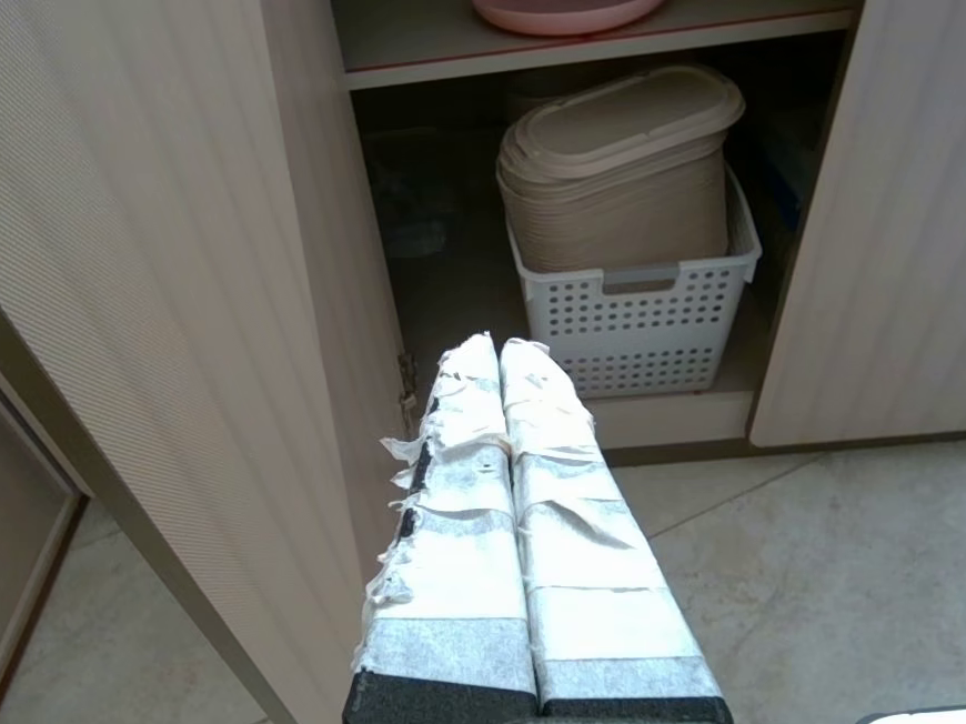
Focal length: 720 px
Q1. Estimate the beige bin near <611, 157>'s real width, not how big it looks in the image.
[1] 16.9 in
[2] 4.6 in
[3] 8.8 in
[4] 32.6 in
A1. 3

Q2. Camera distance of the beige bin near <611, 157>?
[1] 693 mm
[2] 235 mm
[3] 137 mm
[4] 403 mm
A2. 1

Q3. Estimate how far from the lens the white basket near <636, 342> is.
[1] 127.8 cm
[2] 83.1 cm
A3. 2

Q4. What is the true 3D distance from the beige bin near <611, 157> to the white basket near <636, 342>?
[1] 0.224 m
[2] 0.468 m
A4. 1

